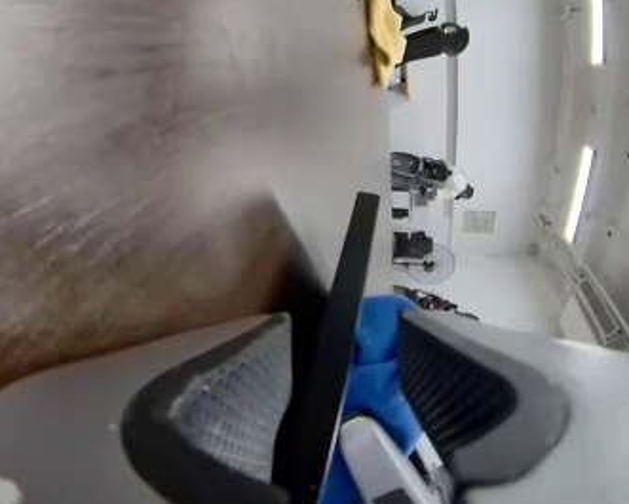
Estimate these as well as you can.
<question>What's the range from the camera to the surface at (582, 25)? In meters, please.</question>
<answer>I'd estimate 1.993m.</answer>
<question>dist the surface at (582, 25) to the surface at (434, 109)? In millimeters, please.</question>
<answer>roughly 2453mm</answer>
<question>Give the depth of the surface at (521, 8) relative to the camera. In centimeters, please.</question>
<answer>It's 237.8cm away.</answer>
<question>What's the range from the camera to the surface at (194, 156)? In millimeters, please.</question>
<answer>82mm.</answer>
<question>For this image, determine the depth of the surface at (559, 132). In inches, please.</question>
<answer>It's about 125.7in away.</answer>
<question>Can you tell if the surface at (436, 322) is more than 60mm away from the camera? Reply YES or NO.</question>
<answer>YES</answer>
